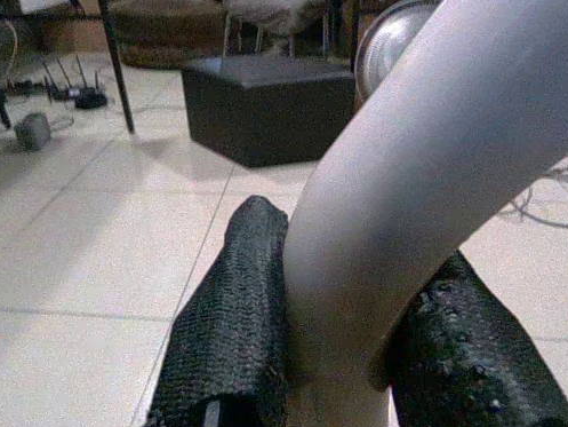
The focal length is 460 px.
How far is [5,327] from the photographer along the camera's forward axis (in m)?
0.916

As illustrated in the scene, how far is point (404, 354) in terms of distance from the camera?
0.065m

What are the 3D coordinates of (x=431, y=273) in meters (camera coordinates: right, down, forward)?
(0.020, 0.008, 0.064)

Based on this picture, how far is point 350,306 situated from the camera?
6.6cm

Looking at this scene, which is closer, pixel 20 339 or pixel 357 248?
pixel 357 248

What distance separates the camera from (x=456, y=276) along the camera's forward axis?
0.066m

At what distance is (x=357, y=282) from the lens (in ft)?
0.210

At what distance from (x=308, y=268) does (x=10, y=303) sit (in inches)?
42.54

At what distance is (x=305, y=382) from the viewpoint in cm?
7.5

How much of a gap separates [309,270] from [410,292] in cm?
1.4

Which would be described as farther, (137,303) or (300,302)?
(137,303)

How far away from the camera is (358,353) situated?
70 mm

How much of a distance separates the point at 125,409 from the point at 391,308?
32.03 inches

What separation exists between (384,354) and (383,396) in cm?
1.5

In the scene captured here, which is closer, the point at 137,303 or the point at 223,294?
the point at 223,294

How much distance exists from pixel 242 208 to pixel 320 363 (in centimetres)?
3.7

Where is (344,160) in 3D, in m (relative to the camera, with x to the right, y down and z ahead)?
(0.008, -0.007, 0.064)

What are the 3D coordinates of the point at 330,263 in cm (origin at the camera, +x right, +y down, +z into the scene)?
(0.7, 0.7, 6.5)

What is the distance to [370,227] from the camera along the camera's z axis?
0.199ft

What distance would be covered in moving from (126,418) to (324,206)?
807mm

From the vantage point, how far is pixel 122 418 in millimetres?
758
